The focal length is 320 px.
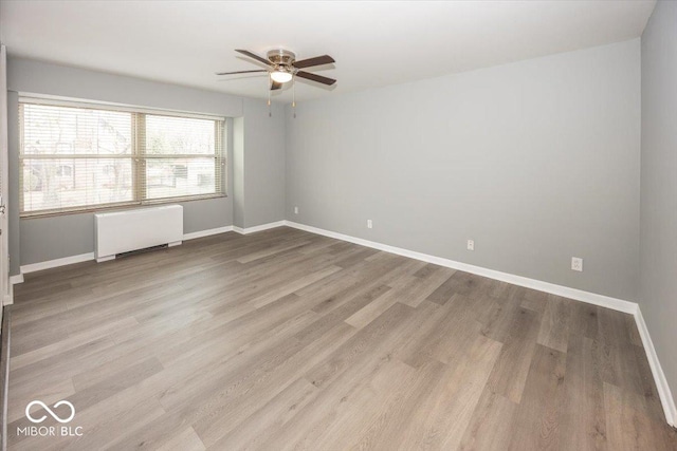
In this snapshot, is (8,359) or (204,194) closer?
(8,359)

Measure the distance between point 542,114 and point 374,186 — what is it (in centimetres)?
232

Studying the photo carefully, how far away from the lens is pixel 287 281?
12.0ft

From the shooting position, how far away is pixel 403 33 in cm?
271

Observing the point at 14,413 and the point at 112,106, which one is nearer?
the point at 14,413

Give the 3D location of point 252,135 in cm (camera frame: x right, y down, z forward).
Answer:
(-155, -161, 571)

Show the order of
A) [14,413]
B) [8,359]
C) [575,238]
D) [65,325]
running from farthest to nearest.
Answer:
[575,238] > [65,325] > [8,359] > [14,413]

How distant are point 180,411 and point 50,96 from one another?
4.06 meters

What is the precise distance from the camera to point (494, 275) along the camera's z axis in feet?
12.5

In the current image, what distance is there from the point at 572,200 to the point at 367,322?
7.81 feet

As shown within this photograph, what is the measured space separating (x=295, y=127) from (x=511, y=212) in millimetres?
4044

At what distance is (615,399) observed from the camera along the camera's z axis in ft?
6.20

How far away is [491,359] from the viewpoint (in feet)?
7.43

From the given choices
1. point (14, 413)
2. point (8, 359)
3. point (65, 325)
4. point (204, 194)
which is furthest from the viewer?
point (204, 194)

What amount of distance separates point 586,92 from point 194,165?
539 centimetres

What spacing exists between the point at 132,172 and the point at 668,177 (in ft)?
19.0

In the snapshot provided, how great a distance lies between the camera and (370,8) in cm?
229

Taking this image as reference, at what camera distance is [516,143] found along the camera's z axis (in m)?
3.45

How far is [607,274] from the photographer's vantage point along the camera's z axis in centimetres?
305

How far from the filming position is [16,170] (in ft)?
11.8

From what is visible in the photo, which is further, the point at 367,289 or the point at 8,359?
the point at 367,289

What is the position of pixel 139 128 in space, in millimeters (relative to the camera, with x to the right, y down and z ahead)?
(-2933, -1431, 4680)

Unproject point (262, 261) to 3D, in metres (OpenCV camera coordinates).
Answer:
(-1.04, 0.49, 4.36)
